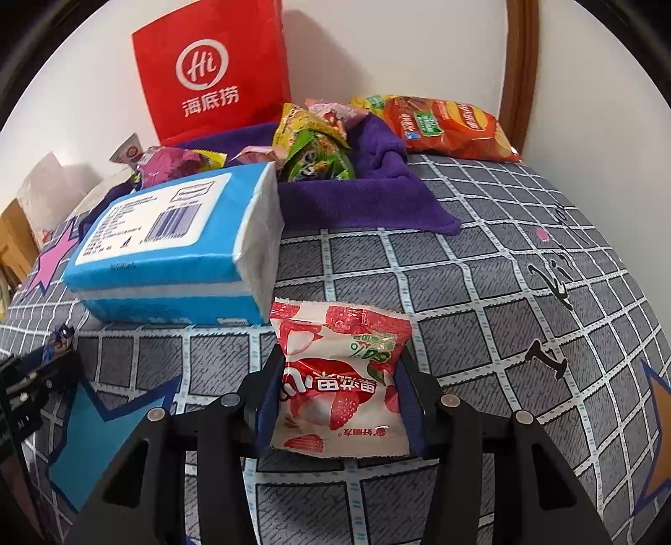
Does the surface at <501, 421> lie farther from the camera than the strawberry packet located at <340, 377>?
A) No
B) Yes
Answer: A)
Range to the surface at <287, 110>?
A) 23.4 centimetres
B) 13.0 centimetres
C) 41.9 centimetres
Answer: A)
Is the surface at <273, 400> at less than 3.8 centimetres from the camera?
A) No
B) Yes
Answer: A)
How far is the surface at <518, 265> from where the picture was taken?
A) 7.7 centimetres
B) 15.6 centimetres
C) 31.7 centimetres
Answer: B)
depth check: the surface at <290, 102> vs the surface at <328, 397>, which is farther
A) the surface at <290, 102>
B) the surface at <328, 397>
Answer: A)
What's the distance from my viewpoint to the surface at <459, 413>?
A) 12.9 centimetres
B) 6.8 centimetres
C) 24.3 centimetres
D) 45.8 centimetres
Answer: B)
What is the distance between the surface at <459, 413> and the surface at <501, 421>, measured point to point?
Answer: 1.7 centimetres.
